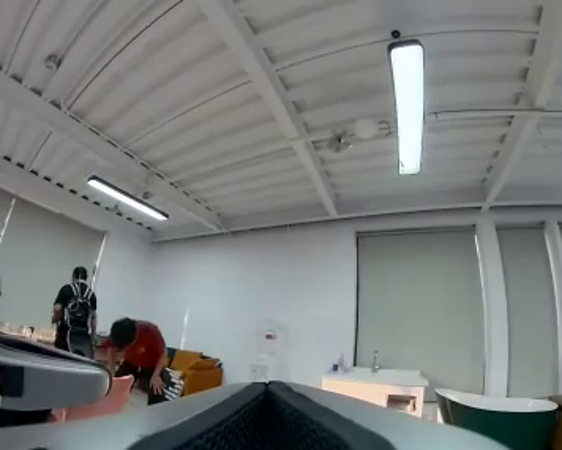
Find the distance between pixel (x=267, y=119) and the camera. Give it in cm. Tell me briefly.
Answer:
Roughly 205 centimeters.
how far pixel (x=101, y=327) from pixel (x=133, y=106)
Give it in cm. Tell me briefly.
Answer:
That's roughly 386 centimeters.
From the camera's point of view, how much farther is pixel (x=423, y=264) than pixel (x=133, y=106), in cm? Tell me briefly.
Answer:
I'd say 84 centimeters.
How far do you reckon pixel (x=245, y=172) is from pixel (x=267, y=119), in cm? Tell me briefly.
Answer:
Somewhere around 87 centimeters.
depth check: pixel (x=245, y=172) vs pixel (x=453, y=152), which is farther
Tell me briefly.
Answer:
That would be pixel (x=245, y=172).
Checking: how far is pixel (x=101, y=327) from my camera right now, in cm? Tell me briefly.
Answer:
It's about 348 centimeters away.
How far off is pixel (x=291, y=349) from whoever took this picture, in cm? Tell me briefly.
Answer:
Looks like 279 centimeters.
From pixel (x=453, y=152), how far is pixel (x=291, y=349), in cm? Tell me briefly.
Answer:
The distance is about 288 centimeters.
